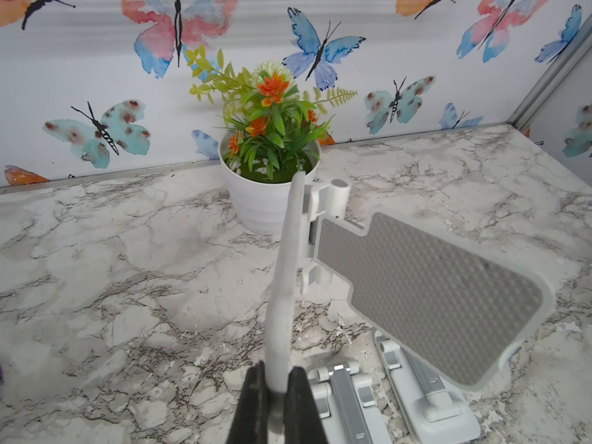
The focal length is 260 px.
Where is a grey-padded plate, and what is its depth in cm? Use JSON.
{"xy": [448, 298], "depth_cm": 8.1}
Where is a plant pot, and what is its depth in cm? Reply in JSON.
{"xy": [258, 198], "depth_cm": 30.7}
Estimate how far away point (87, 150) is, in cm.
42.8
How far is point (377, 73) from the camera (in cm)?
46.2
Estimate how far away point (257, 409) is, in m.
0.071
